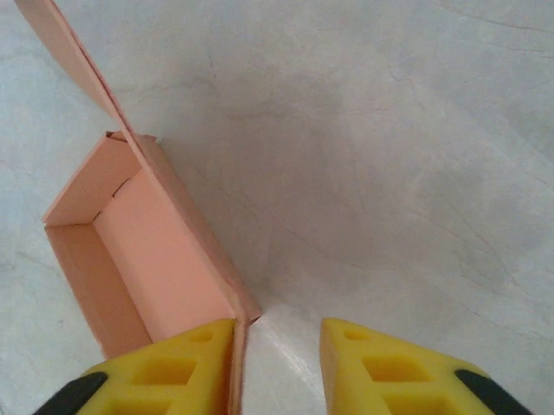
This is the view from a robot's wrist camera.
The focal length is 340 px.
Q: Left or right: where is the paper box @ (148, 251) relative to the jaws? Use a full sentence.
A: The paper box @ (148, 251) is positioned to the gripper's left.
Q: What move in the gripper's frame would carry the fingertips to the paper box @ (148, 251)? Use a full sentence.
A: The fingertips will meet the paper box @ (148, 251) after a gripper-frame move of 9.7 cm left, 7.0 cm down and 14.9 cm forward.
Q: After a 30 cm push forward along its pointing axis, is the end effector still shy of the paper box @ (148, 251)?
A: No
